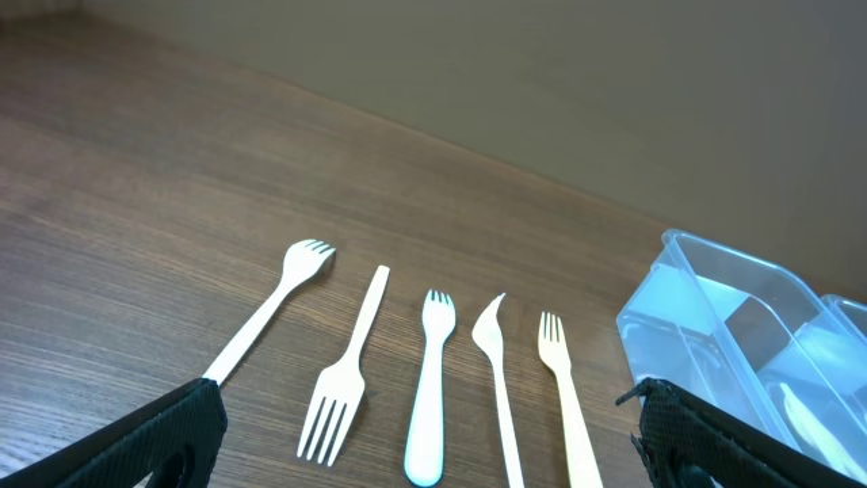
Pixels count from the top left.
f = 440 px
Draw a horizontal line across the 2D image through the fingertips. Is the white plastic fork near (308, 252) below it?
no
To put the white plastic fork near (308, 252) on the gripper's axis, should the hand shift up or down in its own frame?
down
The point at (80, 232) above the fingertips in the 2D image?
yes
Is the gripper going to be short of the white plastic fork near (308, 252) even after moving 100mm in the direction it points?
yes
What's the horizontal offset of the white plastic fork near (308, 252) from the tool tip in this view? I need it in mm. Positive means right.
-96
